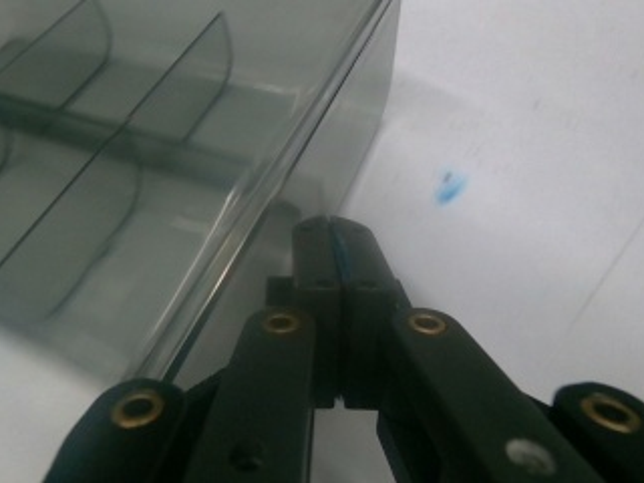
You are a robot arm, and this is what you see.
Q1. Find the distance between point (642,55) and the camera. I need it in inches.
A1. Approx. 6.4 inches

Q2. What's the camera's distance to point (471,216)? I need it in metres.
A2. Approx. 0.129 metres

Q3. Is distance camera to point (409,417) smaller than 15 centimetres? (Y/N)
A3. Y

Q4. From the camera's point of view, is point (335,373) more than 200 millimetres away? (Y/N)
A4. N

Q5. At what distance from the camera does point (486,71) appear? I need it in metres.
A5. Approx. 0.163 metres

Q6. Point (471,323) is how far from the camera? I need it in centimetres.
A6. Approx. 11.2 centimetres

